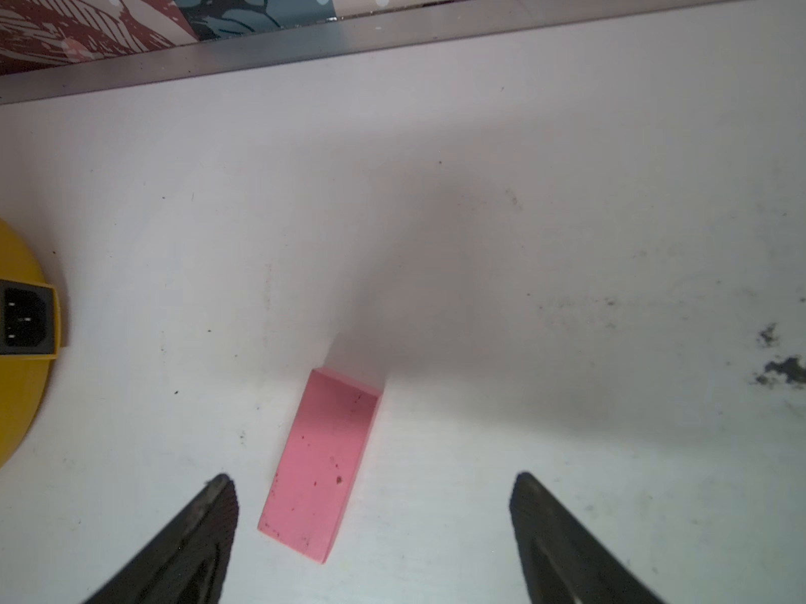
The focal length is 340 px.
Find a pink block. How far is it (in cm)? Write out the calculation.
Position in the image: (317, 468)
Endpoints: (283, 452), (355, 476)
Apparent span = sqrt((355 - 283)^2 + (476 - 452)^2) = 76 px
Actual span ≈ 2.9 cm
Depth = focal length * actual span / apparent span = 340 * 2.9 / 76 = 13.0 cm
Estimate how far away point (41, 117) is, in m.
0.20
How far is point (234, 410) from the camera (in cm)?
15.3
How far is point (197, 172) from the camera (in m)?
0.17
